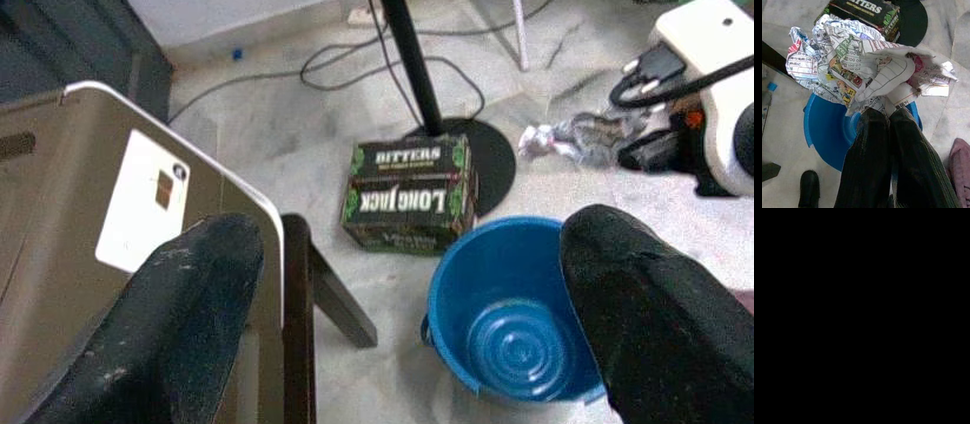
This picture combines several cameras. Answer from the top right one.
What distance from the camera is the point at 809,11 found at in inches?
29.25

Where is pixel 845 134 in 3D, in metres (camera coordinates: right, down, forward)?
(-0.070, 0.105, 0.614)

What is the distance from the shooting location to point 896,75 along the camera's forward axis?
7.5 cm

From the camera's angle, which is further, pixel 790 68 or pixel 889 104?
pixel 790 68

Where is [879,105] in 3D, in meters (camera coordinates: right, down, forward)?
(0.007, 0.001, 0.090)

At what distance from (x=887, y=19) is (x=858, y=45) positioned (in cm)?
48.0

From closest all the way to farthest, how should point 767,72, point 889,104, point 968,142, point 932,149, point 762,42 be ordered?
point 932,149
point 889,104
point 762,42
point 968,142
point 767,72

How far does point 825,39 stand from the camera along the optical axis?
0.347 feet

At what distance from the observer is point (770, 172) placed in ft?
2.009

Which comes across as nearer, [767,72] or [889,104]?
[889,104]

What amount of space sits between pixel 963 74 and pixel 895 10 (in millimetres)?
346

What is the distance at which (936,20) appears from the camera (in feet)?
2.208

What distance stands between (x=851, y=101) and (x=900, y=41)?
2.010 ft

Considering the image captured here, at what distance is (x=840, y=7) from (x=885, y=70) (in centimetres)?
56.5

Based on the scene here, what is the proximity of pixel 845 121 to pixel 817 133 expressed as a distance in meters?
0.197

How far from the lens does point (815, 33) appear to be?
0.108 metres

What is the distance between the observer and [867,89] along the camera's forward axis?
3.23 inches

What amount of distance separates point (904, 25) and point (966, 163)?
0.526m

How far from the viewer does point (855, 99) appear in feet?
0.314

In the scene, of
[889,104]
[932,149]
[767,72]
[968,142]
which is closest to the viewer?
[932,149]

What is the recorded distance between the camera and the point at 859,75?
0.089 m

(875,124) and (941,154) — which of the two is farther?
(941,154)

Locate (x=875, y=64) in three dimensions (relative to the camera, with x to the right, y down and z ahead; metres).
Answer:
(0.004, -0.019, 0.084)
